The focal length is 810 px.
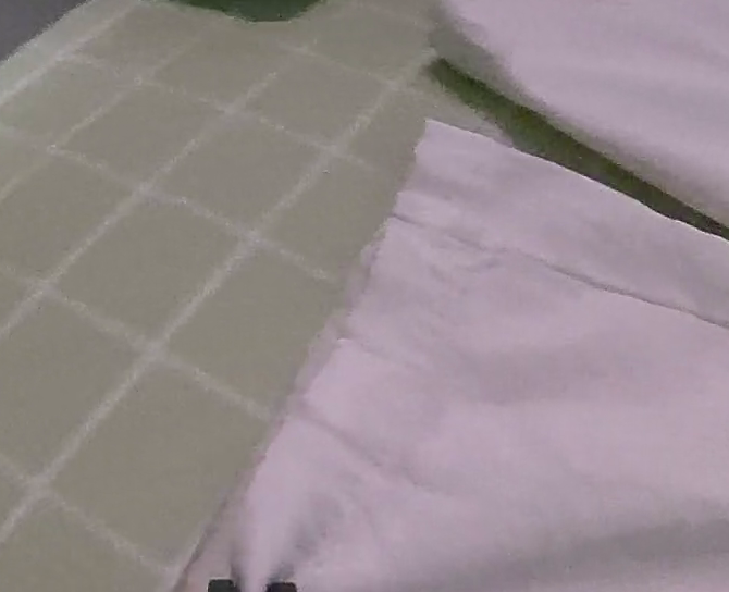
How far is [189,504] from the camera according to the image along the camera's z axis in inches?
7.68

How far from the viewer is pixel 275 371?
224mm

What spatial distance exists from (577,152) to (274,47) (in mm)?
127

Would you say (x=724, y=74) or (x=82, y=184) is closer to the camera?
(x=82, y=184)

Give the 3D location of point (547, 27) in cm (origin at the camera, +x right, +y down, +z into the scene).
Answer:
(8.1, -11.6, 33.3)

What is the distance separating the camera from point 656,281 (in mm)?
239

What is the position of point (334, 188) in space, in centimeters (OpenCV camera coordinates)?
(-1.0, -3.6, 27.3)

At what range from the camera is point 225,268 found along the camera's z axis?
0.804 feet

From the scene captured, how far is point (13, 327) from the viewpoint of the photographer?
0.723 feet

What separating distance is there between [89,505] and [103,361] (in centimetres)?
4.4

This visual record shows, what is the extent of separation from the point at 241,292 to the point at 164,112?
89 mm

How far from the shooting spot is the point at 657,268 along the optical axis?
0.787 ft

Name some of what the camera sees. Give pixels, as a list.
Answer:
- pale pink garment [687, 379]

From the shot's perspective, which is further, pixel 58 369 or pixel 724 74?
pixel 724 74

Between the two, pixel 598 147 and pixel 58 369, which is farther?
pixel 598 147

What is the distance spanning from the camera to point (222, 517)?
0.639 feet

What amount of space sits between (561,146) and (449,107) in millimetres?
46

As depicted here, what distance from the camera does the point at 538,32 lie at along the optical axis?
1.080 feet
